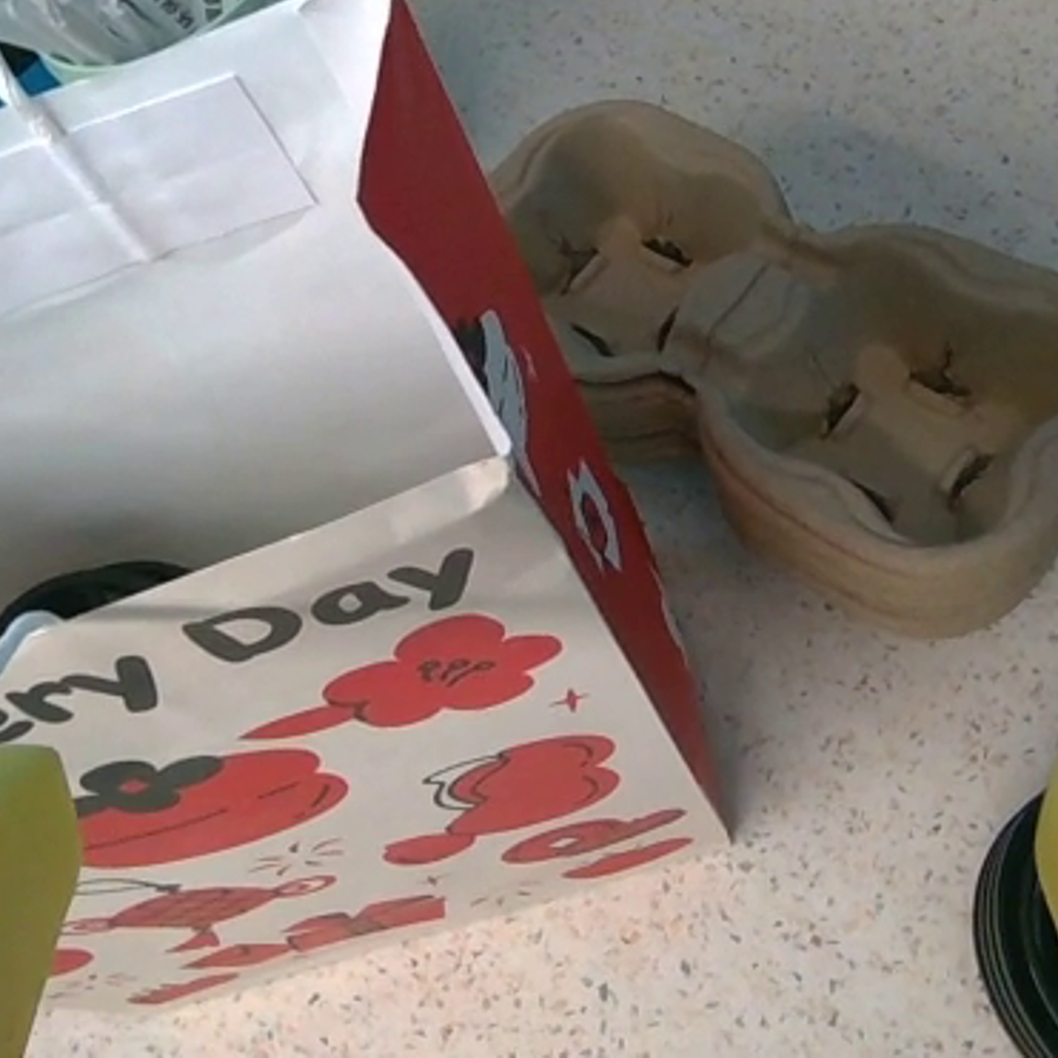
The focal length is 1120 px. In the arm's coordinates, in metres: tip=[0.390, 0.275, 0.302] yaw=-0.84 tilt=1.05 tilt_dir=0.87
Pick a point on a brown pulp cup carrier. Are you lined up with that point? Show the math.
Brown pulp cup carrier: pixel (896, 400)
Spot straight below the gripper: (777, 1013)
Error right in the image ~ 0.061 m
Error up in the image ~ 0.168 m
Image right, in the arm's axes = (cos(yaw), sin(yaw)) = (cos(-0.84), sin(-0.84)) = (0.667, -0.745)
Image up, in the arm's axes = (-sin(yaw), cos(yaw)) = (0.745, 0.667)
Move = error right * image right + error up * image up = 0.061 * (0.667, -0.745) + 0.168 * (0.745, 0.667) = (0.166, 0.067) m
Goal = tip + move = (0.390, 0.275) + (0.166, 0.067) = (0.556, 0.342) m
Length of the move = sqrt(0.166**2 + 0.067**2) = 0.179 m
Lined up (within 0.02 m)? 0.179 >= 0.02, so no
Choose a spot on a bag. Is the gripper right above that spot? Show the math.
Bag: pixel (195, 309)
Spot straight below the gripper: (777, 1013)
Error right in the image ~ -0.106 m
Error up in the image ~ 0.135 m
Image right, in the arm's axes = (cos(yaw), sin(yaw)) = (cos(-0.84), sin(-0.84)) = (0.667, -0.745)
Image up, in the arm's axes = (-sin(yaw), cos(yaw)) = (0.745, 0.667)
Move = error right * image right + error up * image up = -0.106 * (0.667, -0.745) + 0.135 * (0.745, 0.667) = (0.030, 0.169) m
Goal = tip + move = (0.390, 0.275) + (0.030, 0.169) = (0.420, 0.444) m
Length of the move = sqrt(0.030**2 + 0.169**2) = 0.172 m
Lined up (within 0.02 m)? 0.172 >= 0.02, so no
